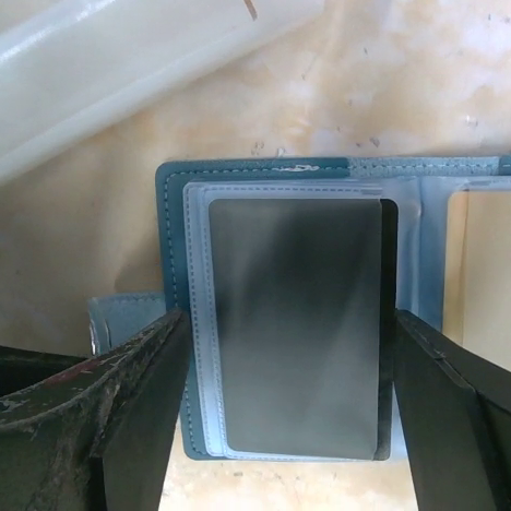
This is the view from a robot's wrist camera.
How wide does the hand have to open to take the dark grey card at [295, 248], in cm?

Probably around 5.0 centimetres.

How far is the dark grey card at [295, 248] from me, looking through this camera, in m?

0.139 metres or so.

